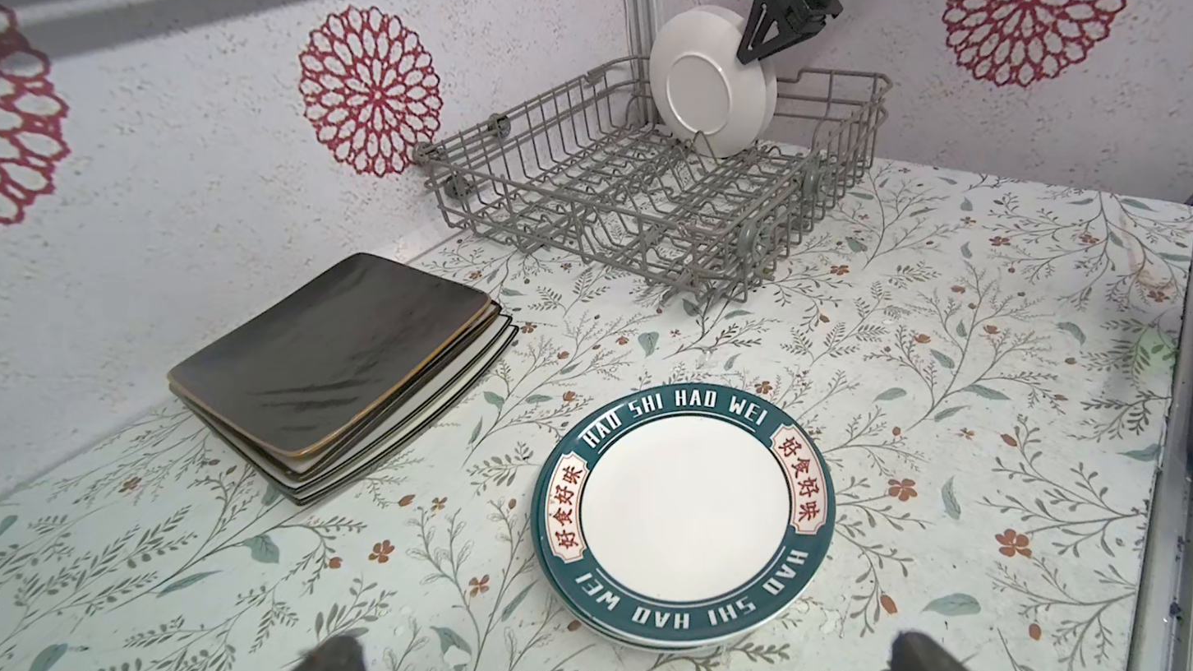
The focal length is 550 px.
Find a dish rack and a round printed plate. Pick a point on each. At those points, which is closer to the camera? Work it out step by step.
Dish rack: at (574, 174), depth ≈ 80.5 cm
Round printed plate: at (684, 496), depth ≈ 36.4 cm
Comparison: 36.4 < 80.5
Closer to the camera: round printed plate
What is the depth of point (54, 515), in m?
0.443
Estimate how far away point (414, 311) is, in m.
0.496
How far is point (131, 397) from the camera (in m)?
0.552
